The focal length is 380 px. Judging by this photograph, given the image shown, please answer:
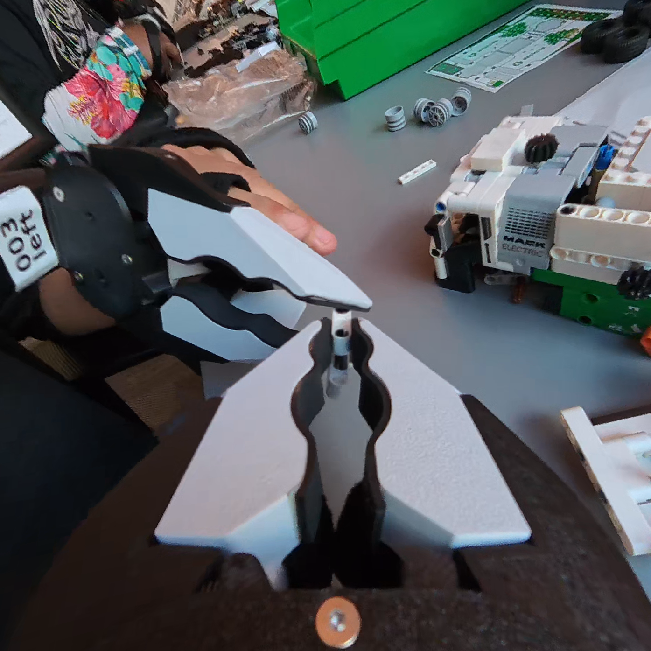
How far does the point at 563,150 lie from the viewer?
175 millimetres

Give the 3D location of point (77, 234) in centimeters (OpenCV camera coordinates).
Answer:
(-11.6, -4.1, 19.0)

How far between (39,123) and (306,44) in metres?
0.384

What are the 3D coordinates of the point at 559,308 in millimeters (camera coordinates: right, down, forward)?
(121, -7, 188)

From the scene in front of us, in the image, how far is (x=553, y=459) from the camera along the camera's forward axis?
0.150m

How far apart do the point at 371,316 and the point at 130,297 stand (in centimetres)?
13.5

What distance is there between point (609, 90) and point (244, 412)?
1.171 feet

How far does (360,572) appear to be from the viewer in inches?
5.61

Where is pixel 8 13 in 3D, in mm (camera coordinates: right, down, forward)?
(-536, -522, 733)

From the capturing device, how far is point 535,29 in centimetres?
41.3

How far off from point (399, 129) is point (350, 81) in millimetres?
125

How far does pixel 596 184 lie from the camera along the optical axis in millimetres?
171

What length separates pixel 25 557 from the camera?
0.219 metres

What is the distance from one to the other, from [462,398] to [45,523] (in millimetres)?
282

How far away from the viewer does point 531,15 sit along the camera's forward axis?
1.433ft

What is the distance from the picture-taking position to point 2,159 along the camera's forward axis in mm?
530

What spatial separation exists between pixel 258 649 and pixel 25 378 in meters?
0.331

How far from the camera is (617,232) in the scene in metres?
0.141
